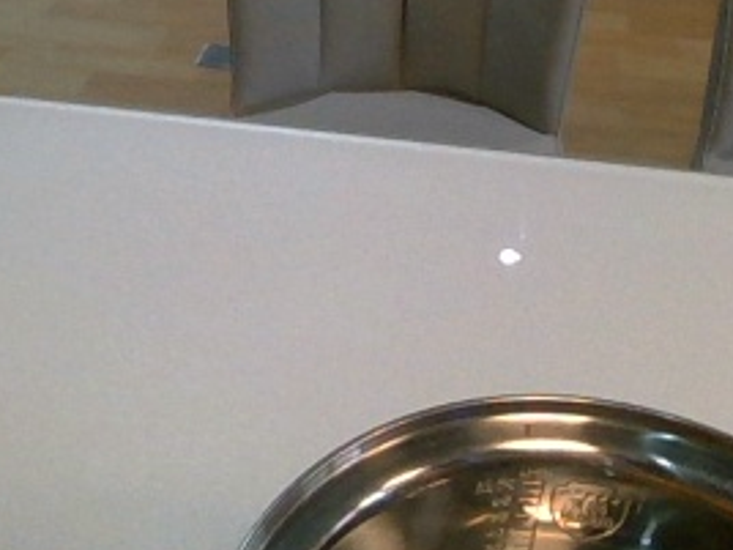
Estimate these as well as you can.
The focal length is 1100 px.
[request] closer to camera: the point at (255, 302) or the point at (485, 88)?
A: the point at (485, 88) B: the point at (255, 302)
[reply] B: the point at (255, 302)
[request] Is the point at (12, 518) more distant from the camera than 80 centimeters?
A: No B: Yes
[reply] A: No
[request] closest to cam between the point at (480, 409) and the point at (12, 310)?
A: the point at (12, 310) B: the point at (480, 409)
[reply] B: the point at (480, 409)
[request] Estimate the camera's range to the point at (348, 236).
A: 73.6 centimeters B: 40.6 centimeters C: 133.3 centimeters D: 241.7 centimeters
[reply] A: 73.6 centimeters
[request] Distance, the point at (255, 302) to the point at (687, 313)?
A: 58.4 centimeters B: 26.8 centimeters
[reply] B: 26.8 centimeters
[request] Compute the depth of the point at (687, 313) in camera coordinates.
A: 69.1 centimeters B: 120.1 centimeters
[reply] A: 69.1 centimeters
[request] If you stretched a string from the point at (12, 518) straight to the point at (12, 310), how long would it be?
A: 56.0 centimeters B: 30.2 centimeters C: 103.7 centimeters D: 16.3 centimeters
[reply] D: 16.3 centimeters
